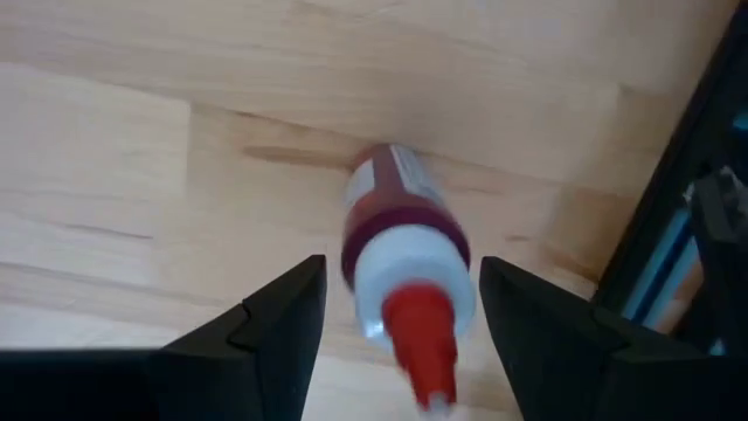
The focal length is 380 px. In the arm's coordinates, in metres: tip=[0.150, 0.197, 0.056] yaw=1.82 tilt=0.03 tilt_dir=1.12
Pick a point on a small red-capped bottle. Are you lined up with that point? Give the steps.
Small red-capped bottle: pixel (406, 250)
Spot straight below the gripper: (391, 191)
Gap right in the image ~ -0.004 m
Gap up in the image ~ 0.018 m, ignoring height (the point only appears below the landing spot because of the viewpoint)
Image right, in the arm's axes = (cos(yaw), sin(yaw)) = (cos(1.82), sin(1.82)) = (-0.247, 0.969)
Image up, in the arm's axes = (-sin(yaw), cos(yaw)) = (-0.969, -0.247)
Move = gap right * image right + gap up * image up = -0.004 * (-0.247, 0.969) + 0.018 * (-0.969, -0.247) = (-0.016, -0.008) m
New position = tip + move = (0.150, 0.197) + (-0.016, -0.008) = (0.134, 0.189) m
Length of the move = sqrt((-0.016)**2 + (-0.008)**2) = 0.018 m
Lined up (within 0.02 m)? 0.018 < 0.02, so yes
